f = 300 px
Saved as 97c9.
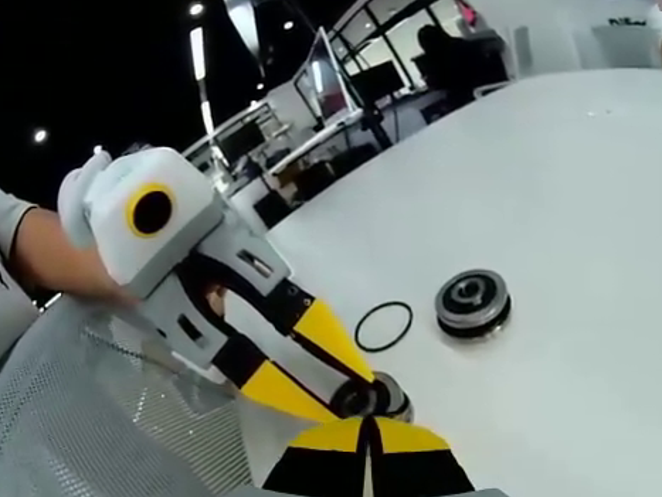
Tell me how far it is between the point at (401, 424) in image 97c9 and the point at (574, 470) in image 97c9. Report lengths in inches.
about 2.9 inches
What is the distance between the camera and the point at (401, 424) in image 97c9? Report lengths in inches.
about 3.6 inches
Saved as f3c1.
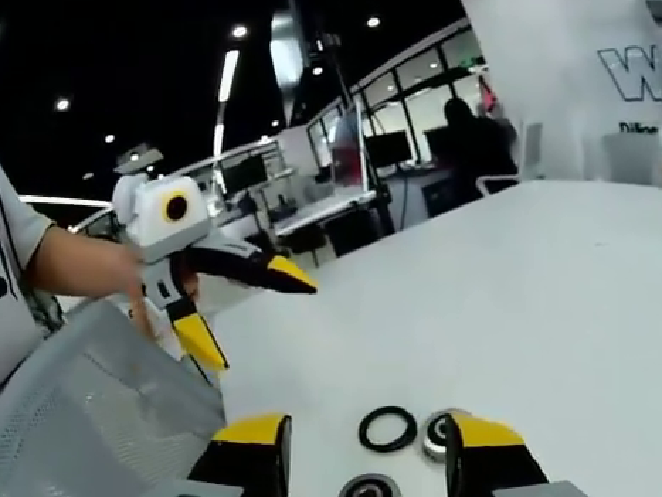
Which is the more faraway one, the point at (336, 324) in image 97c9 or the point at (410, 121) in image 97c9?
the point at (410, 121) in image 97c9
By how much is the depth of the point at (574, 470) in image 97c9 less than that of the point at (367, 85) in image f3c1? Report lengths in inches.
151.7 inches
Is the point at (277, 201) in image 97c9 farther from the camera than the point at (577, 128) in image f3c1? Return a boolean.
true
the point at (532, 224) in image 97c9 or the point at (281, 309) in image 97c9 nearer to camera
the point at (281, 309) in image 97c9
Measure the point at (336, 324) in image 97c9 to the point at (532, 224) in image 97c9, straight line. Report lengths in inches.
about 6.6 inches
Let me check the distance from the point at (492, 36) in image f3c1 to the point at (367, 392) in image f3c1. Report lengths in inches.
about 108.4 inches
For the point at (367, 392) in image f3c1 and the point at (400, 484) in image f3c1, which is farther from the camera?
the point at (367, 392) in image f3c1
